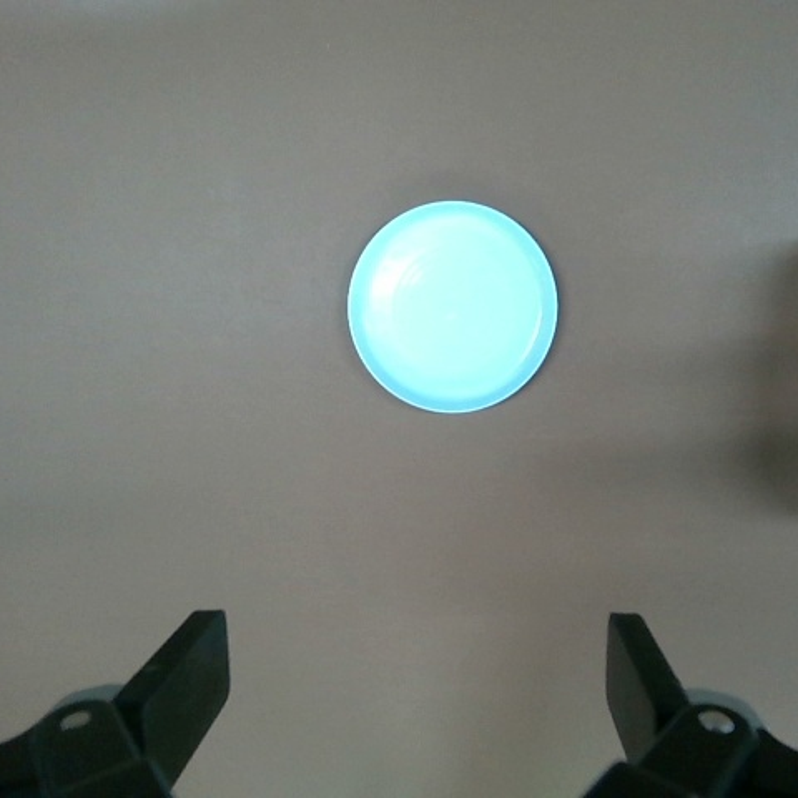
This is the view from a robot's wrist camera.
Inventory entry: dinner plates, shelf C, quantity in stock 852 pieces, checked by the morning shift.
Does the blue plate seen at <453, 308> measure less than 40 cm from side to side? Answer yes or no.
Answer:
yes
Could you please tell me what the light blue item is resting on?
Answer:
It is resting on a plain greyish surface.
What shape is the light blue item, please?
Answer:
Round, like a disc
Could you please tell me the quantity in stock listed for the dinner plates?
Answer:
852 pieces
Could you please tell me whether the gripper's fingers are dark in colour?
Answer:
Yes, the gripper's fingers are dark.
